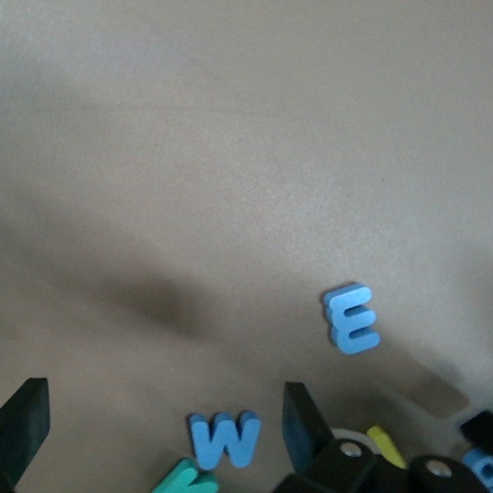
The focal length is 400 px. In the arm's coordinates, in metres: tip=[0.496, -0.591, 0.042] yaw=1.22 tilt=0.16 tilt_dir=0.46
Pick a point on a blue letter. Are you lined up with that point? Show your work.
Blue letter: pixel (228, 439)
Going straight down, the gripper lands at: (161, 349)
Error right in the image ≈ 0.035 m
Error up in the image ≈ -0.055 m
Image right, in the arm's axes = (cos(yaw), sin(yaw)) = (cos(1.22), sin(1.22)) = (0.344, 0.939)
Image up, in the arm's axes = (-sin(yaw), cos(yaw)) = (-0.939, 0.344)
Move = error right × image right + error up × image up = 0.035 × (0.344, 0.939) + (-0.055) × (-0.939, 0.344) = (0.064, 0.014) m
Target = tip + move = (0.496, -0.591) + (0.064, 0.014) = (0.560, -0.577) m
Distance to move = √(0.064² + 0.014²) = 0.066 m
Lined up (within 0.02 m)? 0.066 ≥ 0.02, so no
